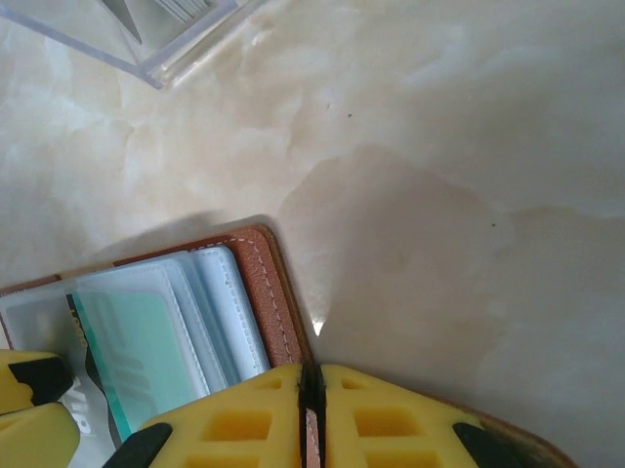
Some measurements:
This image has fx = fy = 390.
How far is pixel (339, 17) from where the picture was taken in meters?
0.07 metres.
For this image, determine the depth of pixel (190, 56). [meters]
0.09 metres.
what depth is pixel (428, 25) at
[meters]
0.06 metres.
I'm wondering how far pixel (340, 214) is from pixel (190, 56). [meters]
0.05 metres.
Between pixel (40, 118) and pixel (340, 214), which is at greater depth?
Pixel (40, 118).
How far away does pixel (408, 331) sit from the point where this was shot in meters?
0.08 metres.
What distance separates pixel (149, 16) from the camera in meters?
0.09 metres.
